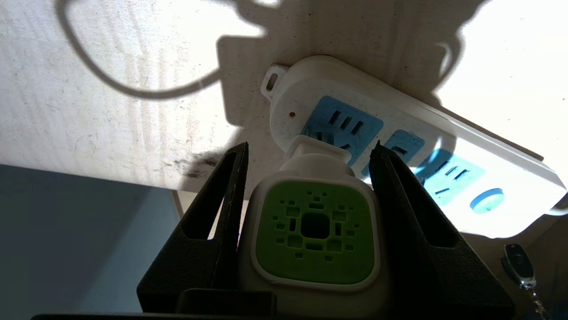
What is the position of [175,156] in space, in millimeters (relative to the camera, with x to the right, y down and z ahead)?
(-79, -5, 207)

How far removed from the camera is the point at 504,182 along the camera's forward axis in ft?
0.545

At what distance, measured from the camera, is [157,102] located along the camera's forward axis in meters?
0.181

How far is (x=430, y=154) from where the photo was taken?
0.157m

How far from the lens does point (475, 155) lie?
0.156m

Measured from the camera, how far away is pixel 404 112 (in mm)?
144

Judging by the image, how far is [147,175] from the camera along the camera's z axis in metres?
0.220

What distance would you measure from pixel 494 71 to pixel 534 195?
0.079m

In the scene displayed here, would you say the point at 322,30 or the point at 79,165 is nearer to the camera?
the point at 322,30

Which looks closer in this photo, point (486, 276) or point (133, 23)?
point (486, 276)

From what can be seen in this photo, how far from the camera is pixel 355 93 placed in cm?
14.1

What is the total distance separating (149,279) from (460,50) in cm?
17.1

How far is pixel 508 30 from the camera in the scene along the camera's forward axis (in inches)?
5.56

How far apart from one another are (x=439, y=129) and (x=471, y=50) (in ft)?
0.145

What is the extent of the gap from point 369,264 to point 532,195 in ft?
0.509

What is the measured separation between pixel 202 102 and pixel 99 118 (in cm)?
7.5

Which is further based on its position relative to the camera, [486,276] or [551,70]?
[551,70]

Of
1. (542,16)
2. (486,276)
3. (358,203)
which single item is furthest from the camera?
(542,16)

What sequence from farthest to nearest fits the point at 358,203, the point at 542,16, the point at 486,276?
the point at 542,16, the point at 358,203, the point at 486,276

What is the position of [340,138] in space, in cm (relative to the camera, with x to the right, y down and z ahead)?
(3.0, -1.3, 15.5)

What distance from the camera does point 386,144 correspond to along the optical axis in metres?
0.154

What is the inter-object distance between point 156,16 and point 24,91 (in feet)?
0.364

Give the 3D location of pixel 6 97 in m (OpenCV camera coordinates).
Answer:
(-0.184, -0.043, 0.188)
